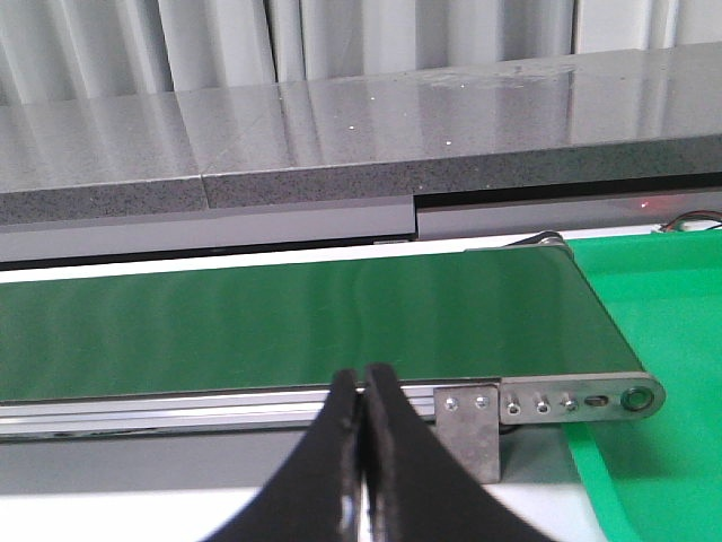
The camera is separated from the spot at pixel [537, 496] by 31 centimetres.
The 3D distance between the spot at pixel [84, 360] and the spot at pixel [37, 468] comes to 9 centimetres.
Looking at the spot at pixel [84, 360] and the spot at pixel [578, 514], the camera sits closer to the spot at pixel [578, 514].
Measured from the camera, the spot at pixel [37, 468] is 37 centimetres away.
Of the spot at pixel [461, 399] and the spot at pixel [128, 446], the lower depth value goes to the spot at pixel [461, 399].
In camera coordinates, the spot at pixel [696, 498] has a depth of 30 centimetres.
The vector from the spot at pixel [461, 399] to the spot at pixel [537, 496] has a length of 7 centimetres.
